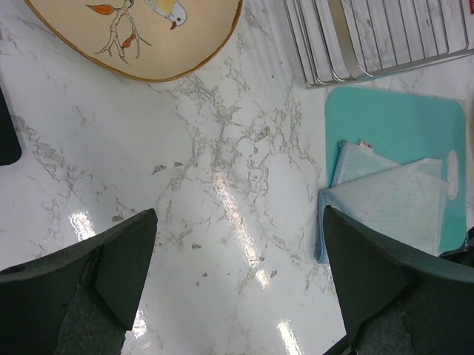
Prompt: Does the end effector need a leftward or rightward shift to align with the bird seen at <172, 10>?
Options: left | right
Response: left

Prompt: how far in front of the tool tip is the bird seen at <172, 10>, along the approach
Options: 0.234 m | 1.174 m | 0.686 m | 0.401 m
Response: 0.234 m

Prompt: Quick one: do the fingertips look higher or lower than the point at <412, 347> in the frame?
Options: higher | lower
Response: higher

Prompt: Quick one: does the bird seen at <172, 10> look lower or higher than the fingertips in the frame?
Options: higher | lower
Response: higher

